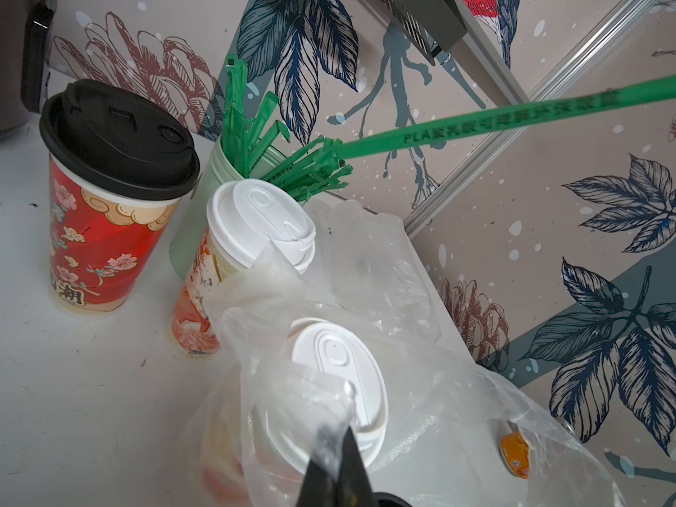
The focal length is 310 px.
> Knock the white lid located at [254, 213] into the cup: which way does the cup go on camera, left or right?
left
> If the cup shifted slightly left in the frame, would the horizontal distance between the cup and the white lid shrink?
no
